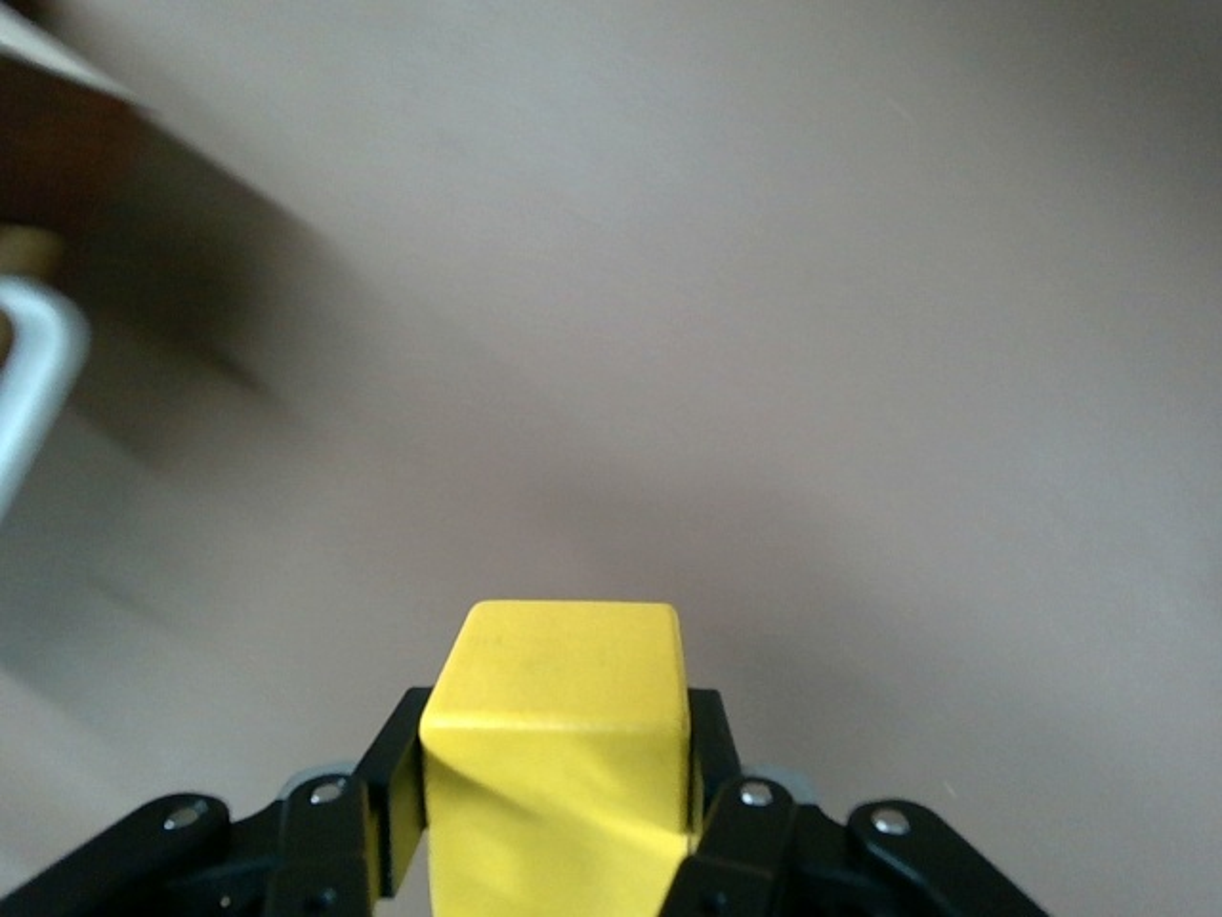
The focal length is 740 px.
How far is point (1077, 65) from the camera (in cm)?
36.2
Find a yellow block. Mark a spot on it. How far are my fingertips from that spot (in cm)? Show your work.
Where the fingertips would meet: pixel (567, 730), depth ≈ 16.4 cm
Yellow block: pixel (554, 726), depth ≈ 13.1 cm
Forward = object depth - fingertip depth = 13.1 - 16.4 = -3.3 cm
Right of the fingertips ≈ 0.0 cm
Down from the fingertips ≈ -1.3 cm
Straight-line distance = sqrt(forward^2 + right^2 + down^2) = sqrt((-3.3)^2 + 0.0^2 + (-1.3)^2) = 3.5 cm
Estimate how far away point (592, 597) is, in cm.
43.4
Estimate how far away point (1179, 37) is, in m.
0.356
